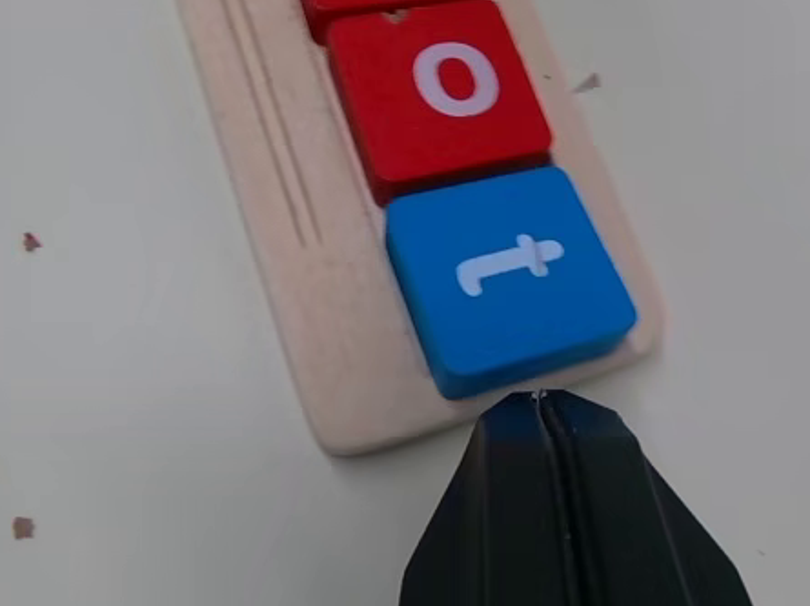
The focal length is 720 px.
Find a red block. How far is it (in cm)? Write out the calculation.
Location: (443, 108)
Edge pixels: (348, 115), (524, 69)
Size in the image = √((524 − 348)² + (115 − 69)²) = 182 px
Actual size ≈ 2.8 cm
Distance from the camera = focal length × actual size / size in the image = 720 × 2.8 / 182 = 11.1 cm
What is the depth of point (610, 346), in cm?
10.2
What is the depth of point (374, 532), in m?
0.097
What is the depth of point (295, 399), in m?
0.100
